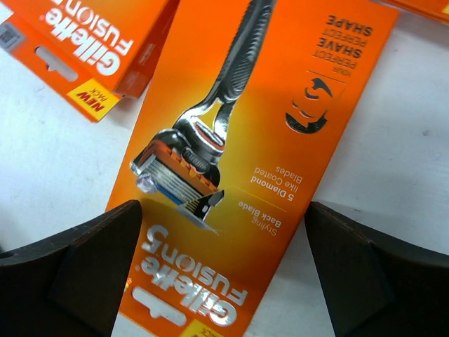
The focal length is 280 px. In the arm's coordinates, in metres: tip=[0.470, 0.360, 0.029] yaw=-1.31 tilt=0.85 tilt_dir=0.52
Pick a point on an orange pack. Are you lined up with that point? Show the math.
Orange pack: pixel (248, 108)
Going straight down, the gripper lands at: (217, 202)
Error right in the image ≈ 0.018 m
Error up in the image ≈ 0.048 m
Image right, in the arm's axes = (cos(yaw), sin(yaw)) = (cos(-1.31), sin(-1.31)) = (0.258, -0.966)
Image up, in the arm's axes = (-sin(yaw), cos(yaw)) = (0.966, 0.258)
Move = error right · image right + error up · image up = 0.018 · (0.258, -0.966) + 0.048 · (0.966, 0.258) = (0.051, -0.005) m
Goal = tip + move = (0.470, 0.360) + (0.051, -0.005) = (0.521, 0.355) m
Length of the move = √(0.051² + (-0.005)²) = 0.051 m
Lined up (within 0.02 m)? 0.051 ≥ 0.02, so no
